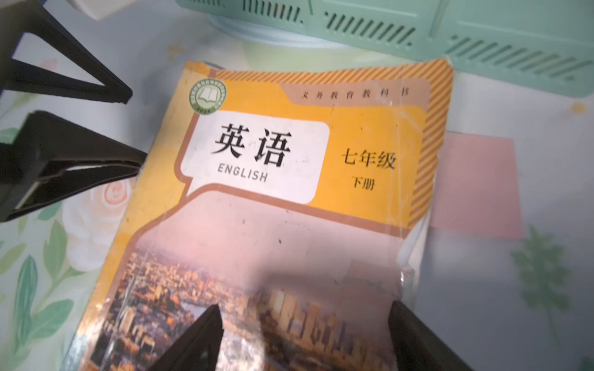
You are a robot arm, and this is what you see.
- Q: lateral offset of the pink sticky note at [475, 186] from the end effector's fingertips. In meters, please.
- 0.095 m to the right or so.
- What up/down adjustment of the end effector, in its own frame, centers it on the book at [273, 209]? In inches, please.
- Go 0.9 in up.
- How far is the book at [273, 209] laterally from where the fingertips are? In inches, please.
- That's 0.6 in to the left.
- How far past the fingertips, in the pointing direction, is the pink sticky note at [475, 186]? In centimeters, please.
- Roughly 3.9 cm ahead of the tips.
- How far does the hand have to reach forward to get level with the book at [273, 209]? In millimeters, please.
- Still 43 mm.
